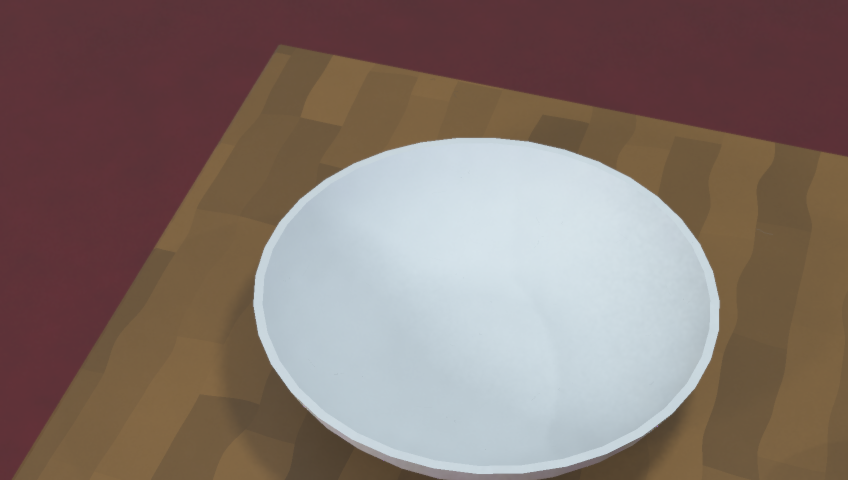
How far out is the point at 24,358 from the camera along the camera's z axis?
1588 mm

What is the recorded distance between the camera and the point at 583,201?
0.569 meters

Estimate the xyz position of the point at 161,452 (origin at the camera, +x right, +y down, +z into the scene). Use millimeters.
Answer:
(-87, 70, 518)

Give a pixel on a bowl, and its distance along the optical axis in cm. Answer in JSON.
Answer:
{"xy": [486, 308], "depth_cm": 56.1}

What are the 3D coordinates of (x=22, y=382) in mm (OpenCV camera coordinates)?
(-402, 143, 1565)

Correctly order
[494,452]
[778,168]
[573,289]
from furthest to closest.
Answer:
[778,168] > [573,289] > [494,452]

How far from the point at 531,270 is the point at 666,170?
8.6 centimetres

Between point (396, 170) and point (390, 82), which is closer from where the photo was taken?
point (396, 170)

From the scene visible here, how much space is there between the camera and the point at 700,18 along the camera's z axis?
6.638 ft

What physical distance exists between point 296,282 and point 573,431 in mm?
108

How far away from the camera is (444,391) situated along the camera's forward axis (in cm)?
53.3

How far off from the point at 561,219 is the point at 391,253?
6.4cm

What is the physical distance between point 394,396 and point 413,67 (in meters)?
1.436

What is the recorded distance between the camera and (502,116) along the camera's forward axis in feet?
2.117

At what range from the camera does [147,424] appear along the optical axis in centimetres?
52.6

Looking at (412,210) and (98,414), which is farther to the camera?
(412,210)

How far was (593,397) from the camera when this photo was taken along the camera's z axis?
531mm

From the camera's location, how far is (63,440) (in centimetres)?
52.1
